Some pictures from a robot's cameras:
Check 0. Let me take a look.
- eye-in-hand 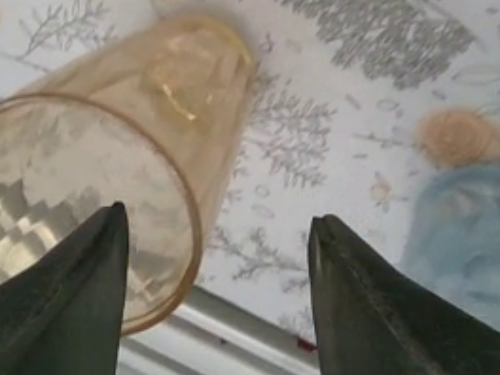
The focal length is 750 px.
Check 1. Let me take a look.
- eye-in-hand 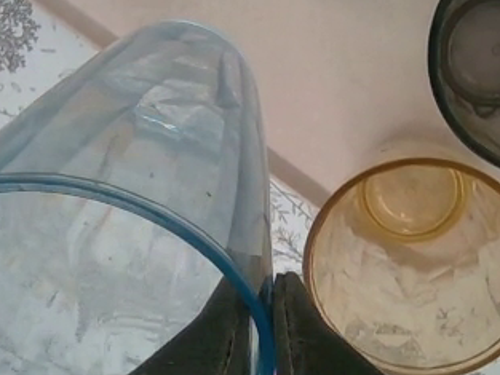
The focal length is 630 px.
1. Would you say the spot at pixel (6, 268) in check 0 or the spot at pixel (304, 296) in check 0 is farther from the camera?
spot at pixel (304, 296) in check 0
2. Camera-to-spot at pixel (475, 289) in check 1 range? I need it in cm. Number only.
22.4
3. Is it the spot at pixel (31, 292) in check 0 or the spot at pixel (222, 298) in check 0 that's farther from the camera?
spot at pixel (222, 298) in check 0
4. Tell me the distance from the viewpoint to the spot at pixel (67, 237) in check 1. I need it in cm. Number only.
17.6
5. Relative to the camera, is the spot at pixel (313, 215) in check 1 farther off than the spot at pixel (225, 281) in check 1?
yep
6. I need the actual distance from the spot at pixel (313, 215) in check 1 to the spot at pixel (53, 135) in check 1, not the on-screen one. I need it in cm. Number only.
24.6
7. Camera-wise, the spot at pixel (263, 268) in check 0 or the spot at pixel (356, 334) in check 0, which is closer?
spot at pixel (356, 334) in check 0
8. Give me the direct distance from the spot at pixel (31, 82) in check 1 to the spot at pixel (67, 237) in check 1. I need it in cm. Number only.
24.4
